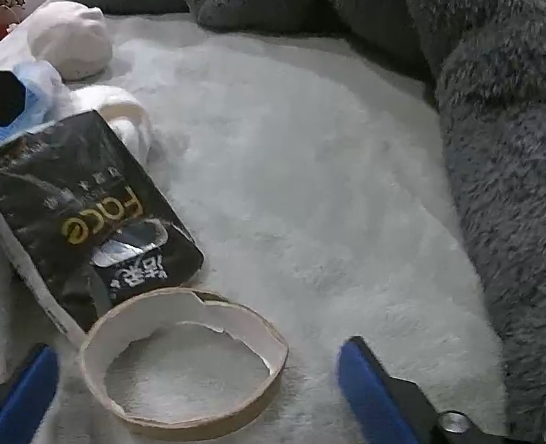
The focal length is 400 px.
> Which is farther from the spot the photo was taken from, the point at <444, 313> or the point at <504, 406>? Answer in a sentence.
The point at <444, 313> is deeper.
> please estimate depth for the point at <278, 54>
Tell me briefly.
About 27.1 cm from the camera.
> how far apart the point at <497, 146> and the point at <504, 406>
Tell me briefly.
~10.0 cm
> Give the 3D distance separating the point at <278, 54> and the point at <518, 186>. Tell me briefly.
~19.8 cm
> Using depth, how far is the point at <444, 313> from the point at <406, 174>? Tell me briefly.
About 7.6 cm, straight-line.
